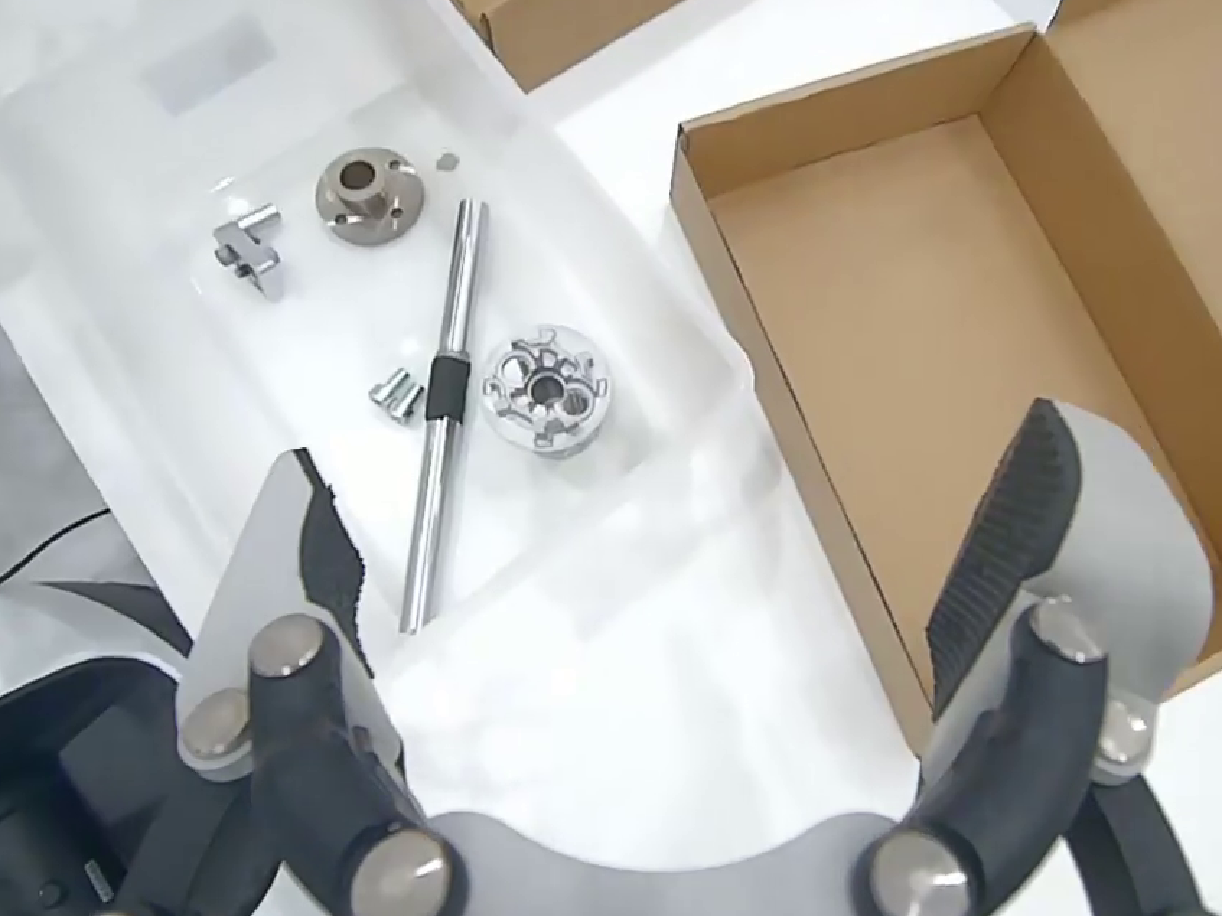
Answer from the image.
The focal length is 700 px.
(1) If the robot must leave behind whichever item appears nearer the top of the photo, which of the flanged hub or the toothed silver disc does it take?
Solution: the toothed silver disc
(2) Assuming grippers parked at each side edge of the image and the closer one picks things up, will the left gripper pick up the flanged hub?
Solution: yes
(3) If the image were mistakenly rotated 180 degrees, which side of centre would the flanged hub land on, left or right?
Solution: right
